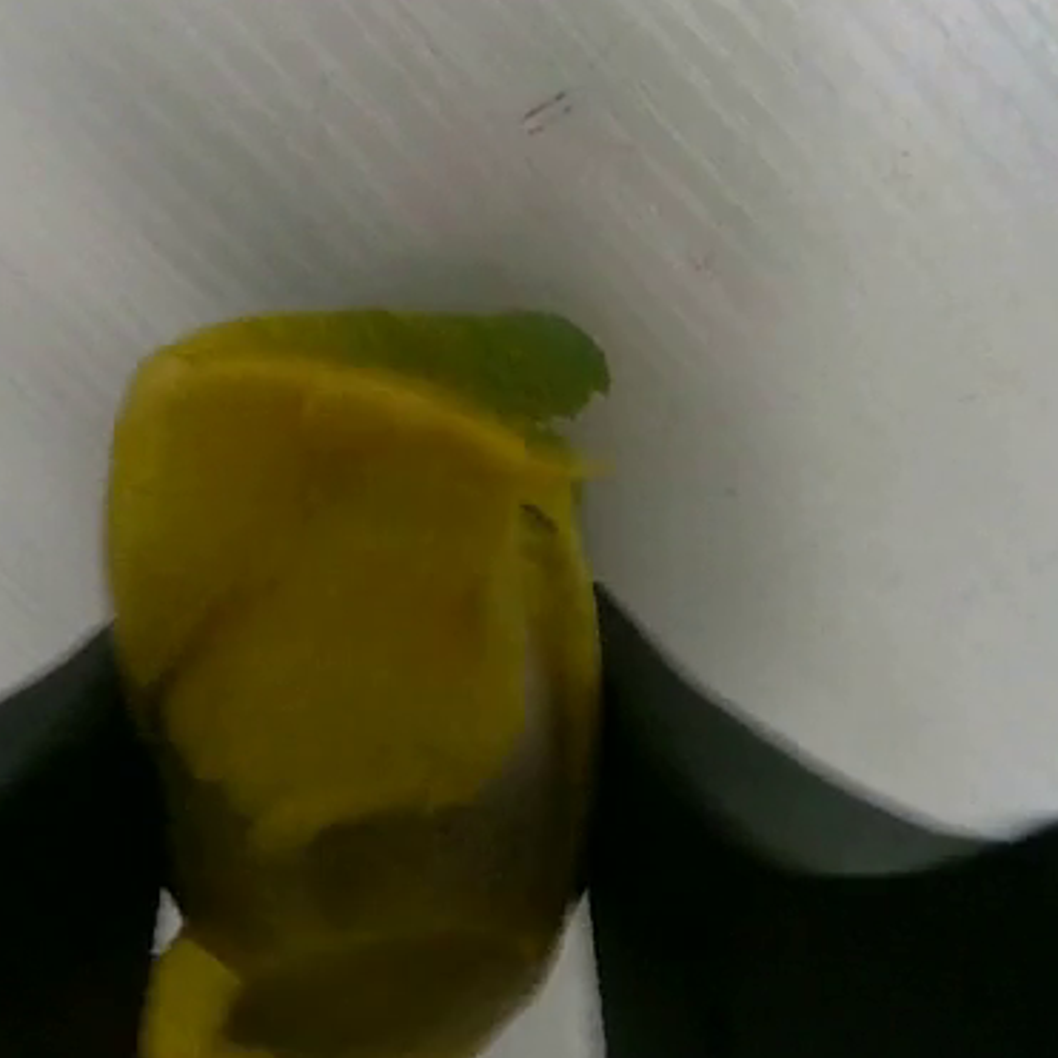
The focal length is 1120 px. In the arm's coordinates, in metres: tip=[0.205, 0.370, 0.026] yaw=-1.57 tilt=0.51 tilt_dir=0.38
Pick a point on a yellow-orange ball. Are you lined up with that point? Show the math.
Yellow-orange ball: at (352, 720)
Spot straight below the gripper: (403, 567)
Offset right in the picture ≈ 0.010 m, after correcting for the viewing angle (in raw pixels, the point is left of the landing spot)
Offset up in the picture ≈ 0.018 m, after correcting for the viewing angle (in raw pixels, the point is below the landing spot)
Picture right, in the arm's axes = (cos(yaw), sin(yaw)) = (cos(-1.57), sin(-1.57)) = (0.001, -1.000)
Picture up, in the arm's axes = (-sin(yaw), cos(yaw)) = (1.000, 0.001)
Move = offset right * picture right + offset up * picture up = 0.010 * (0.001, -1.000) + 0.018 * (1.000, 0.001) = (0.018, -0.010) m
New position = tip + move = (0.205, 0.370) + (0.018, -0.010) = (0.223, 0.360) m
Distance to move = sqrt(0.018^2 + (-0.010)^2) = 0.021 m
Lined up (within 0.02 m)? 0.021 >= 0.02, so no
